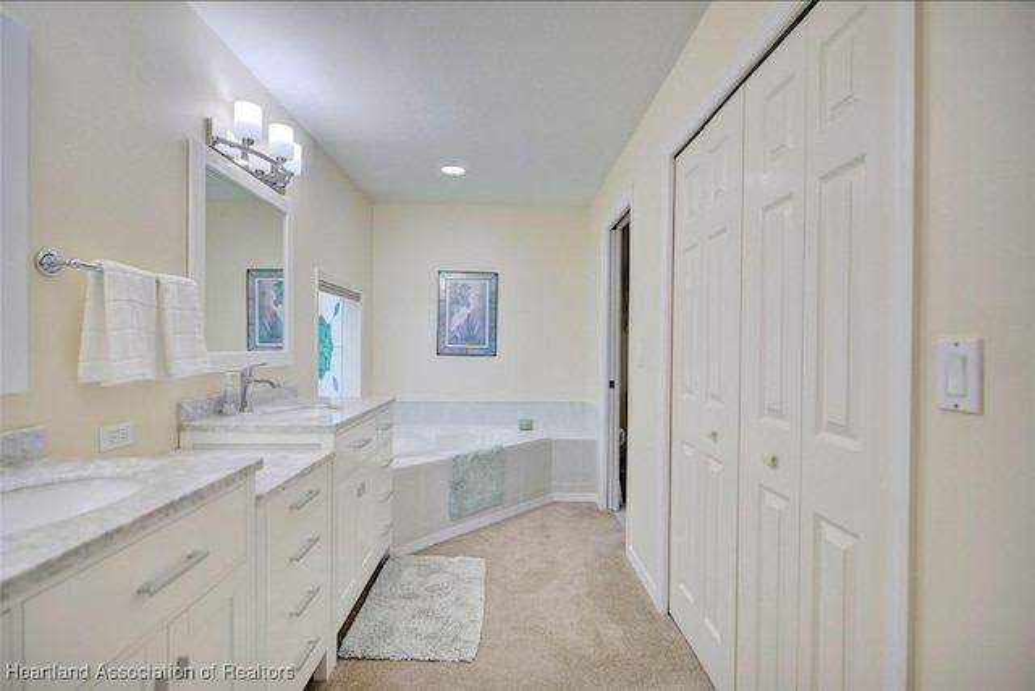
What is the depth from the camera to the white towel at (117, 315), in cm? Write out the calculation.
Opposite edges: (116, 261), (115, 385)
Actual size across the view: about 31.5 cm
Apparent size = sqrt((116 - 115)^2 + (385 - 261)^2) = 124 px
Focal length: about 490 px
Depth = focal length * actual size / apparent size = 490 * 31.5 / 124 = 124.5 cm
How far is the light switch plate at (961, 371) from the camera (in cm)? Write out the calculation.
Opposite edges: (960, 338), (960, 412)
Actual size across the view: about 11.1 cm
Apparent size = 412 - 338 = 74 px
Depth = focal length * actual size / apparent size = 490 * 11.1 / 74 = 73.5 cm
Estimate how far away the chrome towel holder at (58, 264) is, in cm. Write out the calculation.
Opposite edges: (34, 264), (100, 265)
Actual size across the view: about 15.4 cm
Apparent size = sqrt((100 - 34)^2 + (265 - 264)^2) = 66 px
Depth = focal length * actual size / apparent size = 490 * 15.4 / 66 = 114.3 cm
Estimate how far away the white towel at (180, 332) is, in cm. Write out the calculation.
Opposite edges: (175, 275), (190, 376)
Actual size across the view: about 30.7 cm
Apparent size = sqrt((190 - 175)^2 + (376 - 275)^2) = 102 px
Depth = focal length * actual size / apparent size = 490 * 30.7 / 102 = 147.5 cm
